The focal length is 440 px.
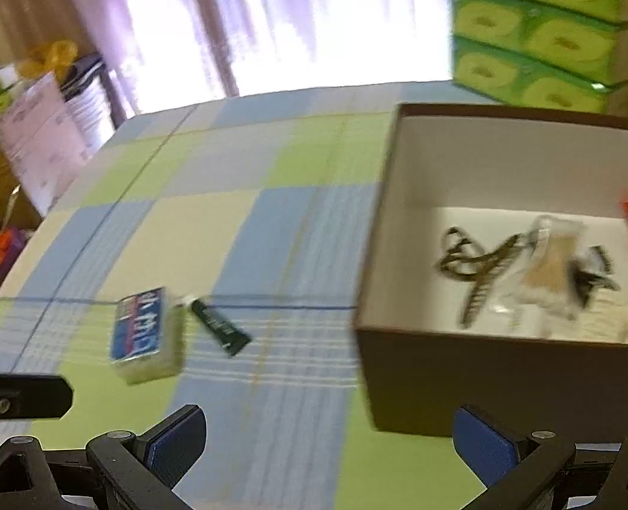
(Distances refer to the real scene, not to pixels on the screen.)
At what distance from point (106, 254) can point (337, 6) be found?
122.3cm

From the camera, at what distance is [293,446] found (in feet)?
0.942

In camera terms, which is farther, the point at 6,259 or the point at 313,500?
the point at 6,259

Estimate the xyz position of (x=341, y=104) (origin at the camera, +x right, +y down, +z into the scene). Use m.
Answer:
(0.040, -0.227, 0.642)

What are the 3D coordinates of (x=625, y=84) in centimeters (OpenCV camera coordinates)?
(38.7, -23.0, 43.0)

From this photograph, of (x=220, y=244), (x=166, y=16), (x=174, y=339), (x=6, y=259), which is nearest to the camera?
(x=174, y=339)

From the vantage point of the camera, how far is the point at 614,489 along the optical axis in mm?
57

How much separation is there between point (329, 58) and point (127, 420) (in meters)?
1.418

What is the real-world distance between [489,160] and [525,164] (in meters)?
0.035

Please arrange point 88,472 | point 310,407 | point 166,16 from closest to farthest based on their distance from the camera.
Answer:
point 88,472, point 310,407, point 166,16

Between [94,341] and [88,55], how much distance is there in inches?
57.76

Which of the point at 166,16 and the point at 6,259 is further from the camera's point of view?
the point at 166,16

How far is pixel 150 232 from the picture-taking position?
501 millimetres

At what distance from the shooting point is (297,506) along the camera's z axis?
0.834 ft

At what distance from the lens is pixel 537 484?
0.065 metres

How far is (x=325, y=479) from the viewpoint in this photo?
10.42 inches

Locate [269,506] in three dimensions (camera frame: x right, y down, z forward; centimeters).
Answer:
(-3.0, 16.3, 25.6)

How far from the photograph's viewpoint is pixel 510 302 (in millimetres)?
338

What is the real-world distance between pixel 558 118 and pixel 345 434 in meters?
0.312

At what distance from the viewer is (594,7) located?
1.214 ft

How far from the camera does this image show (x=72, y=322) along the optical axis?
42.1 centimetres

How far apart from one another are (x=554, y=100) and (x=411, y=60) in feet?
3.416

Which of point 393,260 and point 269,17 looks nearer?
point 393,260
